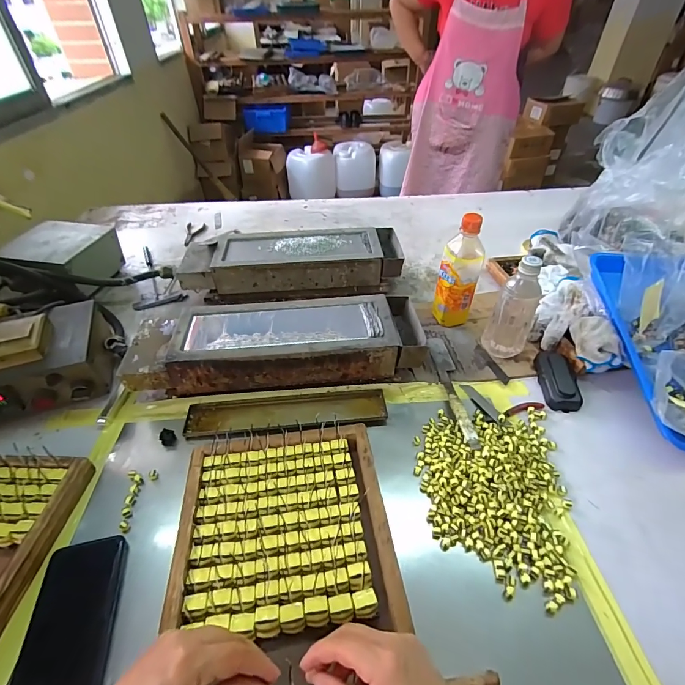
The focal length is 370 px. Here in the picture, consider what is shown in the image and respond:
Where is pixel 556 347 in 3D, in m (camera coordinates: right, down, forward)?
(0.369, 0.009, 0.636)

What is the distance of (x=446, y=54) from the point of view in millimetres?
1262

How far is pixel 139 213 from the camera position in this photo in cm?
109.1

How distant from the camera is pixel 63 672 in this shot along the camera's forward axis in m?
0.343

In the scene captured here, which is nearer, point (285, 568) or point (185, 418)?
point (285, 568)

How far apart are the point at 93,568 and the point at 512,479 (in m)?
0.493

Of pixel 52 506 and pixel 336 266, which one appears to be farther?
pixel 336 266

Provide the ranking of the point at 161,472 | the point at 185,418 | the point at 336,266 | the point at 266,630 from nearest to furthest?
the point at 266,630 < the point at 161,472 < the point at 185,418 < the point at 336,266

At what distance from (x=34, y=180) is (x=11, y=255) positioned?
519mm

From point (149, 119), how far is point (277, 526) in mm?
1953

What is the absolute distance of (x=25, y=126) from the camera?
1.028 meters

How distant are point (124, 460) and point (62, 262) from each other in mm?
458

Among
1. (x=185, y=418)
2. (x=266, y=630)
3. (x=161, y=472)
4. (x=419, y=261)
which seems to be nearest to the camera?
(x=266, y=630)

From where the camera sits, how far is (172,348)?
0.541 metres

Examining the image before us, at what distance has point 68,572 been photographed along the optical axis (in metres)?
0.400

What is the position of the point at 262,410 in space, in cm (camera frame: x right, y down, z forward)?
(-12.3, 10.5, 57.0)

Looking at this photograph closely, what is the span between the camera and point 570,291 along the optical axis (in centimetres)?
68.5

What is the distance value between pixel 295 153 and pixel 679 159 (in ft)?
7.635

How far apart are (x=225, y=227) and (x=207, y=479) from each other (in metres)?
0.776

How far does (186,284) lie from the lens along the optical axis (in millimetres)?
745

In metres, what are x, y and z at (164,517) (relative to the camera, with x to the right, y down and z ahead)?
(-0.223, 0.219, 0.462)

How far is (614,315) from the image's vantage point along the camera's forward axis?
0.586 m

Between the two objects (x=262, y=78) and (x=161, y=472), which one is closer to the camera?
(x=161, y=472)
